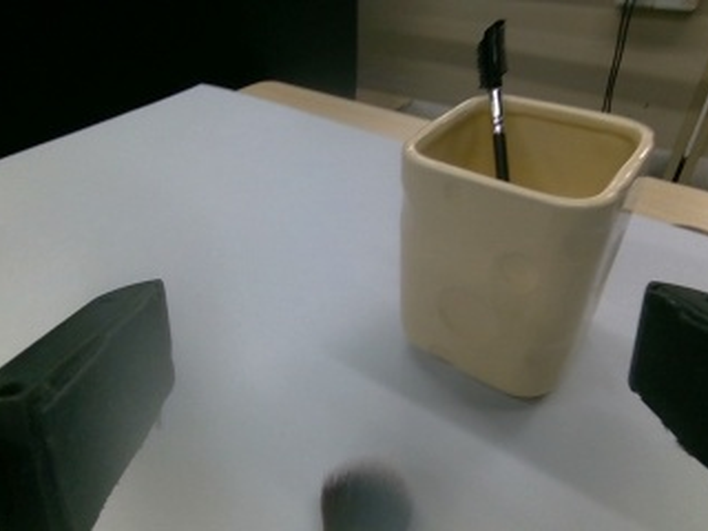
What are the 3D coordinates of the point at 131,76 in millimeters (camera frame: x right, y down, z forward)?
(-416, -354, 894)

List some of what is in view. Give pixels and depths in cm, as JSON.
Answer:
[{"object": "cup", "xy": [516, 271], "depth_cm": 17.6}]

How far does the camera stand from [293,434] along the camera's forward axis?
21.6 cm

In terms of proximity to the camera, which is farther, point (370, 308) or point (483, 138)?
point (370, 308)

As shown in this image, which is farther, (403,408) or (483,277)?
(403,408)

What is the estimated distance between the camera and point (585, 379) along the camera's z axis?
0.751 ft

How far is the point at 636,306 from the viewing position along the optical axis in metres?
0.263

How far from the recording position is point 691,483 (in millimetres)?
188

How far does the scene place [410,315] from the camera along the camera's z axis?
23.2 centimetres

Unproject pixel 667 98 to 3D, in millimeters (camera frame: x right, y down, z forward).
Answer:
(798, -426, 1213)

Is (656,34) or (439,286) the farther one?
(656,34)

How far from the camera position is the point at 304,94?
0.620m

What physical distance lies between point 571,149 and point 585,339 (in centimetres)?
9.8

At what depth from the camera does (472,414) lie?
8.58 inches

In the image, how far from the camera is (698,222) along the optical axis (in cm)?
35.6

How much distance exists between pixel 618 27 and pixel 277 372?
1334 mm

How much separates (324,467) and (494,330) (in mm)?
92

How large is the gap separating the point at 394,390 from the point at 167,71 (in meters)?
0.925
